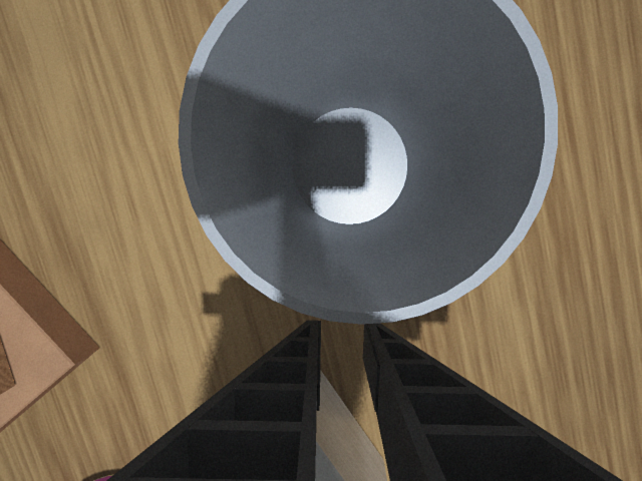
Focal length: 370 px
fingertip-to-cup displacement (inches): 0.5 right, 3.2 up and 1.4 forward
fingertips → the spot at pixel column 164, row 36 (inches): 6.6
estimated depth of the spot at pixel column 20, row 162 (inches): 7.6
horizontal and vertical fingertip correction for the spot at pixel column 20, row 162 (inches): 6.5 left and 3.0 up
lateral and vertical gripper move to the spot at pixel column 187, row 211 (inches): 3.1 left and 2.0 up
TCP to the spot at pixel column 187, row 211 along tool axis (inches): 1.7
